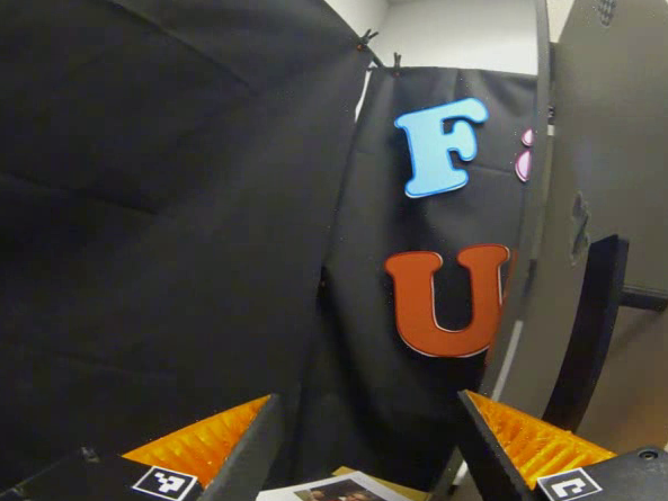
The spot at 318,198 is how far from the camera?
93.3cm
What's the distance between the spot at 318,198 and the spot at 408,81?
56.7cm
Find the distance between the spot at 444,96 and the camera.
98.4cm
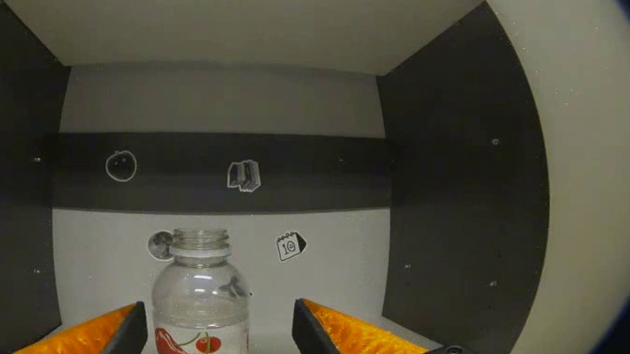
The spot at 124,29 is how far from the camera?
23.9cm
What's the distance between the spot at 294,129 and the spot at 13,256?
37.5cm
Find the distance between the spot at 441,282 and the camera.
31.3cm
